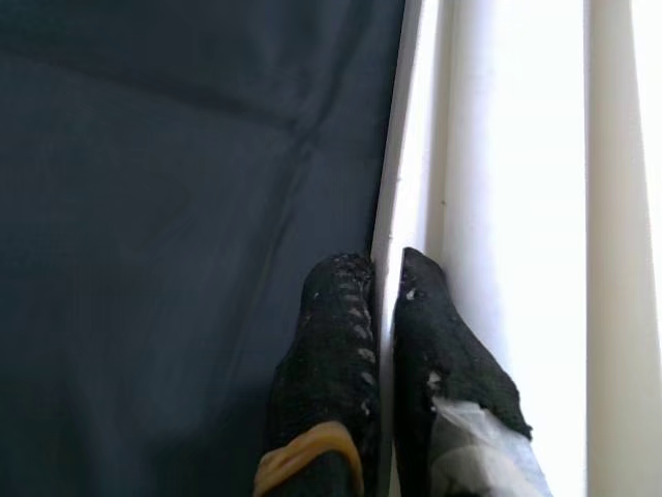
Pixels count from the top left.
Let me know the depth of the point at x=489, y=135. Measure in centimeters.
About 10.9cm from the camera.

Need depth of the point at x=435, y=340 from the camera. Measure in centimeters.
The point at x=435, y=340 sits about 6.4cm away.

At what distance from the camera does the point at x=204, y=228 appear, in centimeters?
It's 12.4cm away.

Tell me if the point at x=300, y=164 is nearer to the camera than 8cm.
no

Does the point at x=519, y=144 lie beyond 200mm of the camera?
no

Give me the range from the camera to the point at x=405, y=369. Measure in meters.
It's about 0.066m away.

